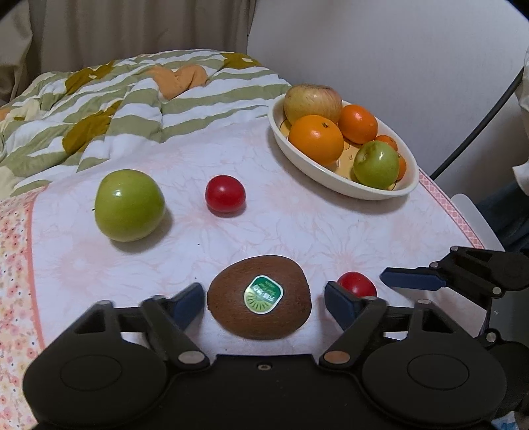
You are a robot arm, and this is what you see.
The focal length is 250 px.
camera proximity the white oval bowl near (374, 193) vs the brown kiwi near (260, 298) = the brown kiwi
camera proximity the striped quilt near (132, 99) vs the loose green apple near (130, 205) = the loose green apple
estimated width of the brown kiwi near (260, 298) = 0.06 m
